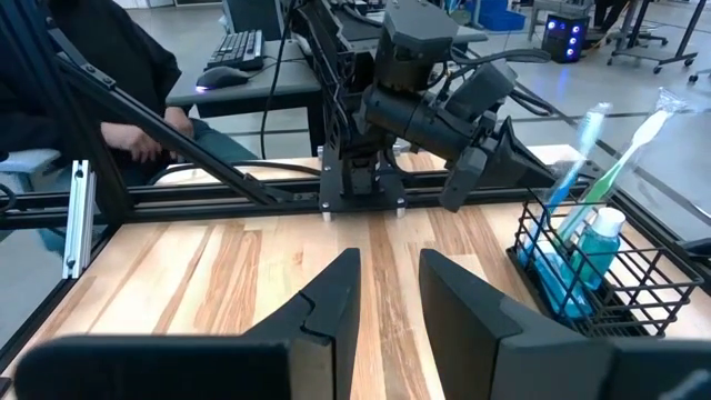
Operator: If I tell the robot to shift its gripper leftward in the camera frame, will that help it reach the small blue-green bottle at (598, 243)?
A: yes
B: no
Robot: B: no
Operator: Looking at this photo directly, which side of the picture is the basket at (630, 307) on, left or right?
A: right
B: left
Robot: A: right
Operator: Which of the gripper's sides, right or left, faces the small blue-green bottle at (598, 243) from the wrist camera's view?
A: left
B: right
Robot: B: right
